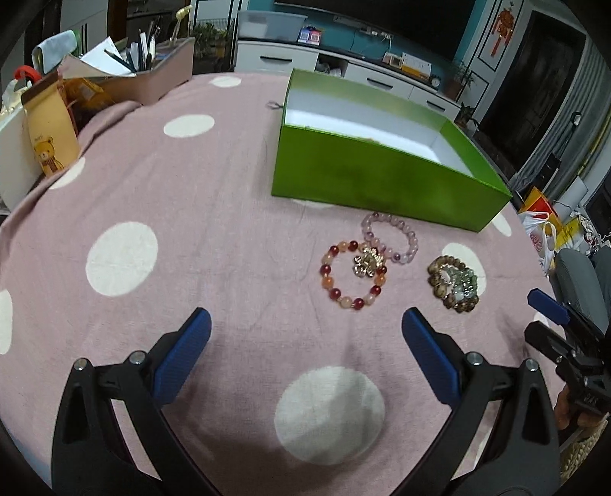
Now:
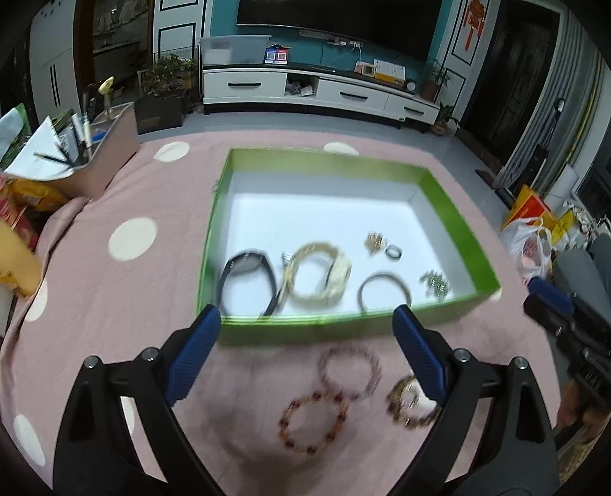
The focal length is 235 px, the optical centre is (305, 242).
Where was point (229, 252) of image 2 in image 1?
hidden
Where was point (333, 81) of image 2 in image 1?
[361, 67]
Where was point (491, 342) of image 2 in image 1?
[506, 264]
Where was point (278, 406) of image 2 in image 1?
[326, 247]
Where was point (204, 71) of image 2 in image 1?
[239, 42]
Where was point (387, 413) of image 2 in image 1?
[427, 282]
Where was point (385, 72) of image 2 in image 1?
[411, 65]
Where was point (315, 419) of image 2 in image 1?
[361, 268]
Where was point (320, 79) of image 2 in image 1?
[349, 63]
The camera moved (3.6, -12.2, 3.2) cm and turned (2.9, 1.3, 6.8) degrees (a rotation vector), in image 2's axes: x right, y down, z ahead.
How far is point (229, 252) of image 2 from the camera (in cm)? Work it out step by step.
Same point in image 1: hidden, so can't triangulate
Estimated depth ≈ 24.6 cm
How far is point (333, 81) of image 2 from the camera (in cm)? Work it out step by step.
Same point in image 1: (361, 67)
Lens distortion: too large to triangulate
Estimated depth ≈ 145.0 cm
